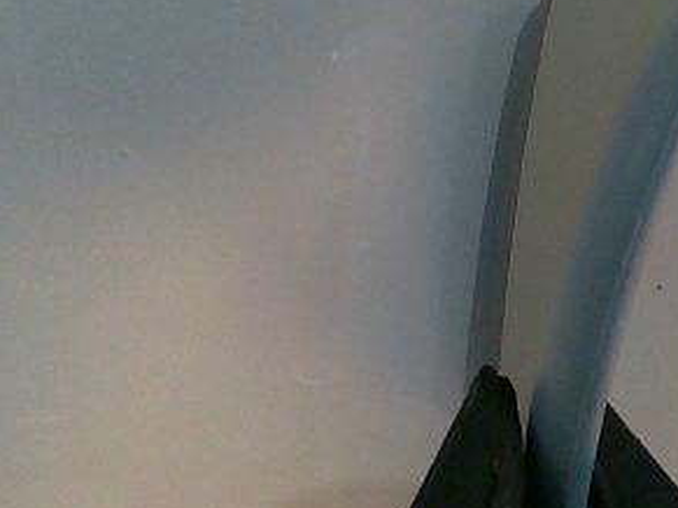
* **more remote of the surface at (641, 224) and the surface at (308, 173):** the surface at (308, 173)
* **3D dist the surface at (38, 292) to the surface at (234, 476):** 4.0 in
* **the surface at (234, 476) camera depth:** 14.5 in
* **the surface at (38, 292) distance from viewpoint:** 13.2 in
